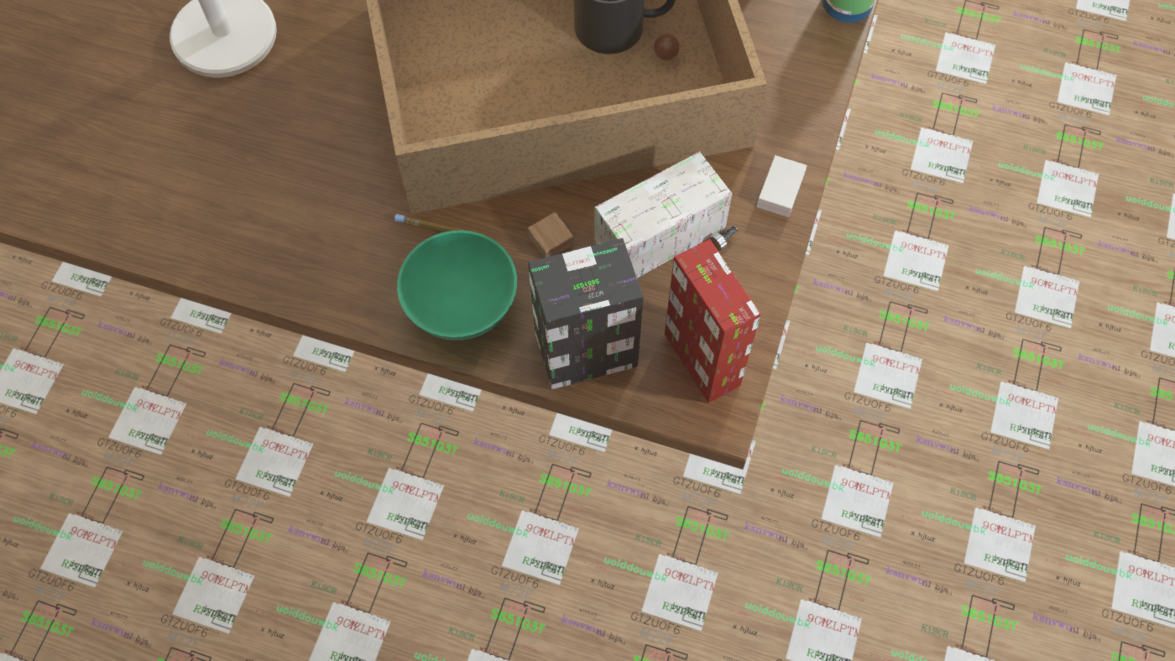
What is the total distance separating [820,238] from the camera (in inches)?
90.33

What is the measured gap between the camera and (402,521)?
2.070 m

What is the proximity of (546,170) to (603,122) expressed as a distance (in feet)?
0.318

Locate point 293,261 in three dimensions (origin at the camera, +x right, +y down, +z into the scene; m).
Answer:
(-0.325, -0.076, 1.355)

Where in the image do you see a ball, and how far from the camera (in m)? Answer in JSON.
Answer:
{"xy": [666, 47], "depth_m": 1.438}

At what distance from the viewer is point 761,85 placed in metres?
1.308

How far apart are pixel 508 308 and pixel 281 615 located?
972 millimetres

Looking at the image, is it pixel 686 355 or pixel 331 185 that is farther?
pixel 331 185

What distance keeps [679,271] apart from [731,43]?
35.1 cm

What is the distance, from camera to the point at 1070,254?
2278 millimetres

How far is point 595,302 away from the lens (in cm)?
114.7

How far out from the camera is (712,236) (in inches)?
52.99

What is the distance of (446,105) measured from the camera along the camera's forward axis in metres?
1.438

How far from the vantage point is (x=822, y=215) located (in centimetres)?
231.6

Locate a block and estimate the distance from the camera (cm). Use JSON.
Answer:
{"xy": [550, 236], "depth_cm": 134.4}

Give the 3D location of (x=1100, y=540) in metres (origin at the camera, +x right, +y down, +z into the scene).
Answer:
(0.858, 0.351, 2.050)

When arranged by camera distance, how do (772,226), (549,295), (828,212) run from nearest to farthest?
(549,295) < (772,226) < (828,212)

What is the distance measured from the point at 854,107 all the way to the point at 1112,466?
0.831 m

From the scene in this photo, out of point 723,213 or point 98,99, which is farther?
point 98,99
